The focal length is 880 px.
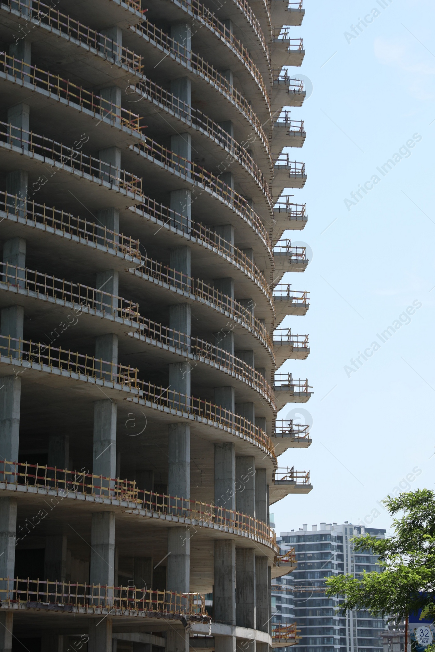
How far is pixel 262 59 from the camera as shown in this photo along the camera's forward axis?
53.9 meters

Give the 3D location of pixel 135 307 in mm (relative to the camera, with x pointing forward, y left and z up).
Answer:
(42760, 3982, 913)

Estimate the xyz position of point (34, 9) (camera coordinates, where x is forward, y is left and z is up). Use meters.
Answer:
(34.54, 7.18, 12.41)

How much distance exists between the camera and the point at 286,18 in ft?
210

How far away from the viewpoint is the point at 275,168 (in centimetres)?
6549

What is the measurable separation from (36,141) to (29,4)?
23.2 ft

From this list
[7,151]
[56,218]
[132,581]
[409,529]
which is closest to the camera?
[409,529]

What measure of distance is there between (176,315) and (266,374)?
14999 millimetres

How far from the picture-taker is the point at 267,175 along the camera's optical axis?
188ft

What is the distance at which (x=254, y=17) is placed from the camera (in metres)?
50.6

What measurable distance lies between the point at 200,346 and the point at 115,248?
40.5 feet

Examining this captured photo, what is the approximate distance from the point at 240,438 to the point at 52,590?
41.3ft

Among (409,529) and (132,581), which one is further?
(132,581)

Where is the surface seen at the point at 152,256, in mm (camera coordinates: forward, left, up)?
(43766, 3216, 3440)

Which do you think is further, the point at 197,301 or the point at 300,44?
the point at 300,44

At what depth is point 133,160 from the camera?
129ft

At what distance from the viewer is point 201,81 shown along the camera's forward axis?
4396cm

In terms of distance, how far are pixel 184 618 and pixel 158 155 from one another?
2336 centimetres

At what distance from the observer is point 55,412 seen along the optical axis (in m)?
38.4

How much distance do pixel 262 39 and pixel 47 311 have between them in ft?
84.9

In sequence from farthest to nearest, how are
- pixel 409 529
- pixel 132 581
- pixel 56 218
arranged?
pixel 132 581 → pixel 56 218 → pixel 409 529

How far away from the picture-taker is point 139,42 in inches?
1563
